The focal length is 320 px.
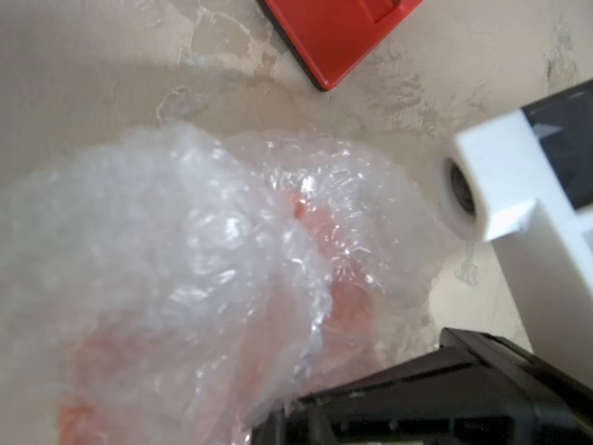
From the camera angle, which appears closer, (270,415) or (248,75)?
(270,415)

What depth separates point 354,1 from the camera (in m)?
0.149

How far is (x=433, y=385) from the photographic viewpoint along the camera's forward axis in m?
0.091

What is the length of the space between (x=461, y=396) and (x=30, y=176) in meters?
0.157

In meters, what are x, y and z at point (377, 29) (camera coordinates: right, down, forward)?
(0.040, -0.089, 0.153)

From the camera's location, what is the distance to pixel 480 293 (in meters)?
0.267

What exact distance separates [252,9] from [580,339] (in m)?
0.176

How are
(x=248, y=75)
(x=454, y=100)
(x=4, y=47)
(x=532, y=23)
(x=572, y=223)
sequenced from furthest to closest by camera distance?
(x=532, y=23) → (x=454, y=100) → (x=248, y=75) → (x=4, y=47) → (x=572, y=223)

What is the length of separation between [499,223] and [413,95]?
154mm

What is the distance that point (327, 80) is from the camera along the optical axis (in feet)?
0.555

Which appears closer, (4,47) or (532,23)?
(4,47)

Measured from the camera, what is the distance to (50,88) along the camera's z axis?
119 mm

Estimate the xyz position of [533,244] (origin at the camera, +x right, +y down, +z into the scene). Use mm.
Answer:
(69, 6, 91)

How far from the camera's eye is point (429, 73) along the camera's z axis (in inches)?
8.71

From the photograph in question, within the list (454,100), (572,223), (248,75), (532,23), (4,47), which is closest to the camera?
(572,223)

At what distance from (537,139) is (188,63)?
5.32 inches

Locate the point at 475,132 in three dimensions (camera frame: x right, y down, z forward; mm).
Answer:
(50, -23, 87)

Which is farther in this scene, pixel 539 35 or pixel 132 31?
pixel 539 35

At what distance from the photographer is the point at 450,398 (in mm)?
86

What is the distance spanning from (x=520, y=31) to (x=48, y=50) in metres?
0.348

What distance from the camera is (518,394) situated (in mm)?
81

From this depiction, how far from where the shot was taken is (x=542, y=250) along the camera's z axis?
0.288 feet
